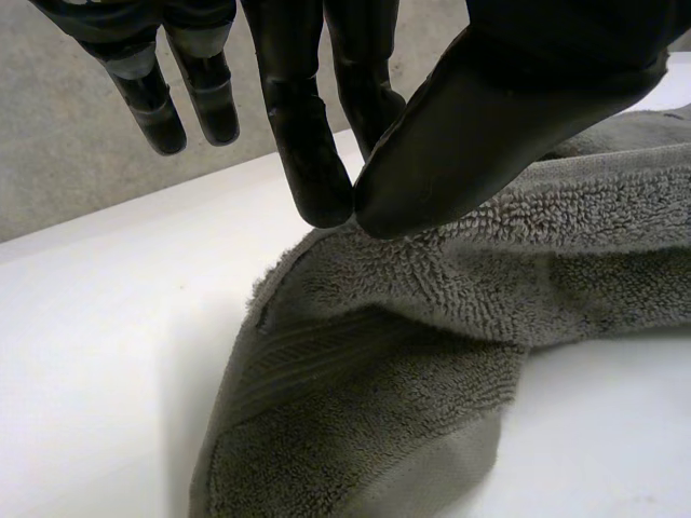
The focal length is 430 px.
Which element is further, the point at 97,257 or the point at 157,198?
the point at 157,198

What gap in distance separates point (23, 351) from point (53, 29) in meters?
0.452

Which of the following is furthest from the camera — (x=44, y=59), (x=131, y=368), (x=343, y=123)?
(x=343, y=123)

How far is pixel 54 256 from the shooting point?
45.0cm

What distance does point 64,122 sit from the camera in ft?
1.900

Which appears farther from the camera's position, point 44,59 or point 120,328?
point 44,59

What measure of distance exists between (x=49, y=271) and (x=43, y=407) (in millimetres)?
212

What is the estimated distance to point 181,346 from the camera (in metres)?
0.288

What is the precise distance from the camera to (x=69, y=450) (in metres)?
0.225

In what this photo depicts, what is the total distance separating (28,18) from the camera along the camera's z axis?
52.5cm

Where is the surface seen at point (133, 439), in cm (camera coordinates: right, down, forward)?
(-11.5, 9.6, 22.7)

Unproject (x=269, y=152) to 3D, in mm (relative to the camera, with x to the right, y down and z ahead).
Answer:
(-130, -185, 711)

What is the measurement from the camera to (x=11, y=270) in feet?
1.433

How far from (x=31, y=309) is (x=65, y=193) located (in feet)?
1.042

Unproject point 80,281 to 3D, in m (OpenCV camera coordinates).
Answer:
(-0.247, 0.017, 0.390)

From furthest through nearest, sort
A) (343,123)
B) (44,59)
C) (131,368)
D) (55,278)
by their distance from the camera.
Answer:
(343,123), (44,59), (55,278), (131,368)

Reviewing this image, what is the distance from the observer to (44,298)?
37.2 cm

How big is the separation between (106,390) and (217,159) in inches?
19.39

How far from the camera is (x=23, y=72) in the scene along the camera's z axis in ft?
1.777

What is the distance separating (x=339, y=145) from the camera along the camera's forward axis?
2.268 ft

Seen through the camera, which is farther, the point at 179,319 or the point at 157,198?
the point at 157,198

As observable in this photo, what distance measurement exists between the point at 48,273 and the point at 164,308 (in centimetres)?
17.8

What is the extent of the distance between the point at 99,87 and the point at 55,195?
6.59 inches
